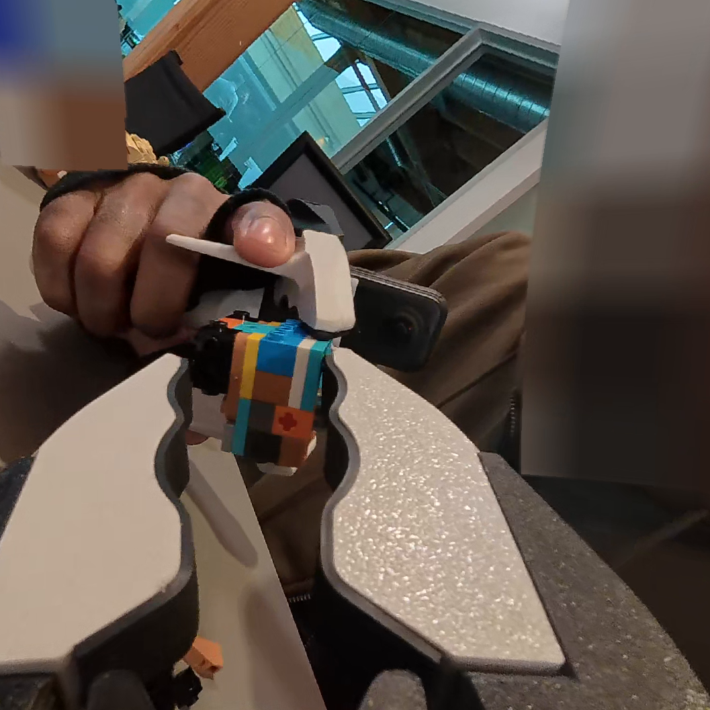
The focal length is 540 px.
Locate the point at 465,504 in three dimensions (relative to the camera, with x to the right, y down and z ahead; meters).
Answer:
(0.016, 0.024, 0.086)

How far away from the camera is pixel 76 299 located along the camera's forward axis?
0.205 metres

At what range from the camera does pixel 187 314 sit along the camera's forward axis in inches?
8.38

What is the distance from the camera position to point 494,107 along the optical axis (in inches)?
140.27

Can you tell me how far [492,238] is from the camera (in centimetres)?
49.1

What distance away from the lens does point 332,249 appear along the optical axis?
0.175 meters

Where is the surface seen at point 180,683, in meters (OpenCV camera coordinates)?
(-0.065, 0.122, 0.183)

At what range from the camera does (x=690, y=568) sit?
28.3cm

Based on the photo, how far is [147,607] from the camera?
62mm

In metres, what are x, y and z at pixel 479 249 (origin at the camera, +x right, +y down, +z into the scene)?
(0.093, -0.082, 0.471)

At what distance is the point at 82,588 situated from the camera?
6.3 cm

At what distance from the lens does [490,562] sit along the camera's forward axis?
0.250 feet
